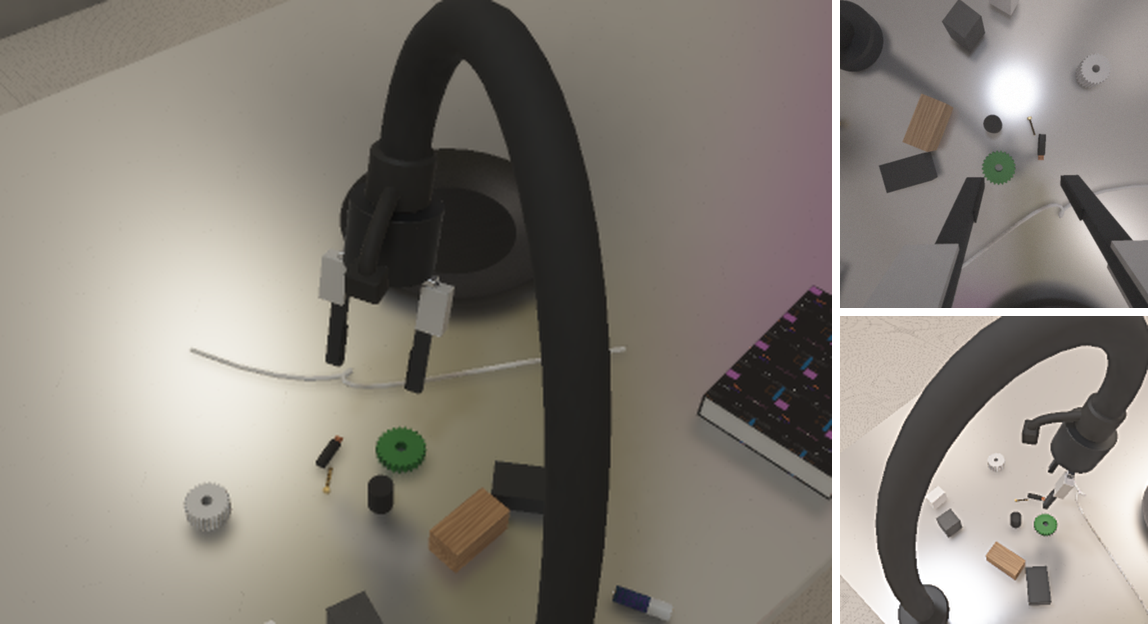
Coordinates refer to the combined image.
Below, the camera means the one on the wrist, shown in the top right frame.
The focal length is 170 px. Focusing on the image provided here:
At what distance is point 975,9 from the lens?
0.231 metres

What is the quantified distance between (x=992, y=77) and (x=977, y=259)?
268 millimetres

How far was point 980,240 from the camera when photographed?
0.869 ft

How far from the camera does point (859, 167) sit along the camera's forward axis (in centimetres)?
27.1

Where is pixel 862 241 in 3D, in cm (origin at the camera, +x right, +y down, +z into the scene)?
(-19.0, 12.5, 28.2)

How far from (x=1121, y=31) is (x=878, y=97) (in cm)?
36.4

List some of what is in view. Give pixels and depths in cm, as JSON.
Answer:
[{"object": "bolt", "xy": [1032, 126], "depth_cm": 23.6}, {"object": "plug", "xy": [1041, 146], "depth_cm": 23.4}, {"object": "cylinder", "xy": [992, 123], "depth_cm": 21.7}, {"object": "block", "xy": [927, 123], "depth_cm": 22.4}, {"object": "gear", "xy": [995, 173], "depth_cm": 24.2}]

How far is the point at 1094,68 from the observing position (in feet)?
0.713

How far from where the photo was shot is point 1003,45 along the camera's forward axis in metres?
0.232

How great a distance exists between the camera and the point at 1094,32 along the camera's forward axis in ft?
0.715

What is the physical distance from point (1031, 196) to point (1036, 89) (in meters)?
0.156

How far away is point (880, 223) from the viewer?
0.276 m

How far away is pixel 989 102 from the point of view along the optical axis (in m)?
0.243

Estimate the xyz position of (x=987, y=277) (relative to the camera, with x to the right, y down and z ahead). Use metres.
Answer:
(-0.007, 0.179, 0.270)
